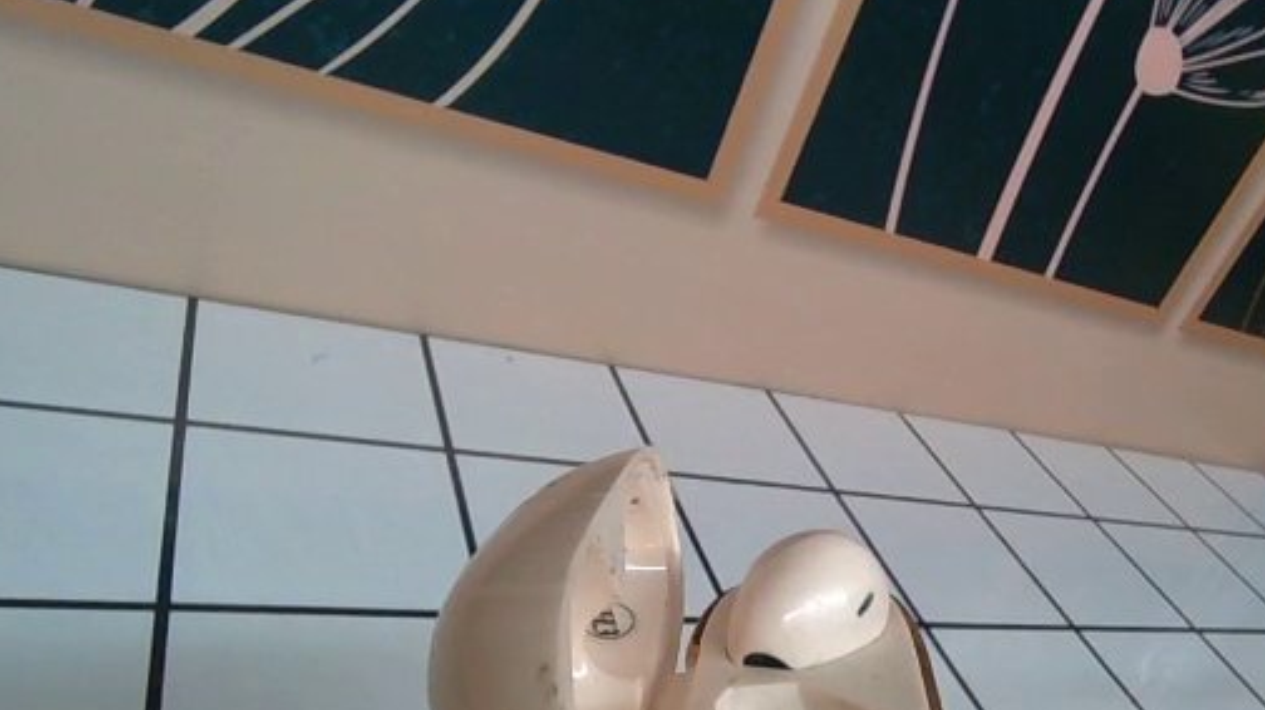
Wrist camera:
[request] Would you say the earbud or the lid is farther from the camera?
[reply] Looks like the earbud.
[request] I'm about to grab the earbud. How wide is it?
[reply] Approximately 1.5 centimeters.
